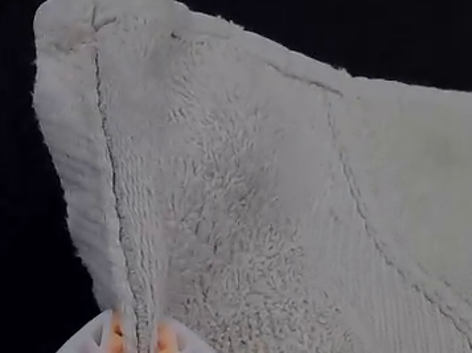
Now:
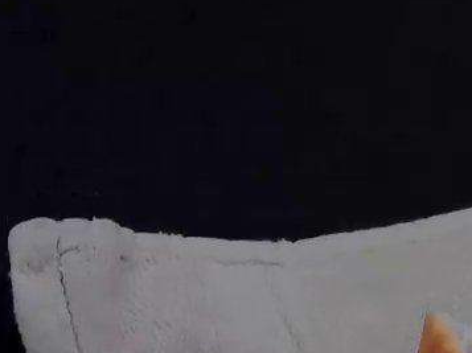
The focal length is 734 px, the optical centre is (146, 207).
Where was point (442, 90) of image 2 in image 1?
out of view
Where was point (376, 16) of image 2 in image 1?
out of view
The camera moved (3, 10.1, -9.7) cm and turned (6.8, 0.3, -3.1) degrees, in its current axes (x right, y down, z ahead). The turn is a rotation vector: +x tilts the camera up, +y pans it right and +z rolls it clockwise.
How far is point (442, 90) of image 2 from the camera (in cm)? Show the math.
Match in image 1: out of view, so can't triangulate
Depth ≈ 30.1 cm
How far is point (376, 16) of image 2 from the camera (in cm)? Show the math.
Match in image 1: out of view, so can't triangulate
Depth ≈ 31.7 cm
